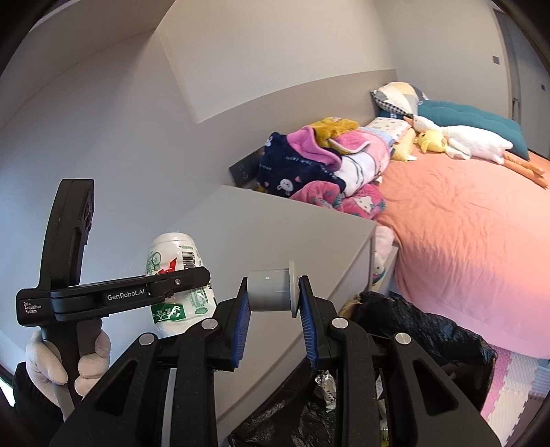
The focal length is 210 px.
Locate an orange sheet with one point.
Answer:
(463, 240)

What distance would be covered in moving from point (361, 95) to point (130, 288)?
160.3cm

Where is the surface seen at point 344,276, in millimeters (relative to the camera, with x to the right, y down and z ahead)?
(103, 67, 298)

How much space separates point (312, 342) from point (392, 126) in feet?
4.91

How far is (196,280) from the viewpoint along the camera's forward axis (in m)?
0.17

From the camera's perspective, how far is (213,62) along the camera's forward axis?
48.7 centimetres

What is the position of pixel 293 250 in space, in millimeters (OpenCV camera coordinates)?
(31, 32, 360)

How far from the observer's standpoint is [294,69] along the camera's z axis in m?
0.71

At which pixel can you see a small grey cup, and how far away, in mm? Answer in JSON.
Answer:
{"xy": [270, 291], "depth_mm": 106}

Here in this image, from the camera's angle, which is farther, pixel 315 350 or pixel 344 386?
pixel 315 350

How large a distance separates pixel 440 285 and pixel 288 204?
64.5 centimetres

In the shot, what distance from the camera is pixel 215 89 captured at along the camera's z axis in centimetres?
53.2

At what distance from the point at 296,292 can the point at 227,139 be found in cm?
63.5

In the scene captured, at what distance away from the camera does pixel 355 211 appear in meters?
0.63

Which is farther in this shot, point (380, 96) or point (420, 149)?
point (380, 96)

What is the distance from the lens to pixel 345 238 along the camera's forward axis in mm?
341

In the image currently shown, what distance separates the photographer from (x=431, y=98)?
1606 millimetres

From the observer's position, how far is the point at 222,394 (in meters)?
0.20

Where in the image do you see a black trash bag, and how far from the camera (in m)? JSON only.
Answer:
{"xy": [412, 326], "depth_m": 0.287}

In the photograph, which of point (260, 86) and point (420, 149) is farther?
point (420, 149)
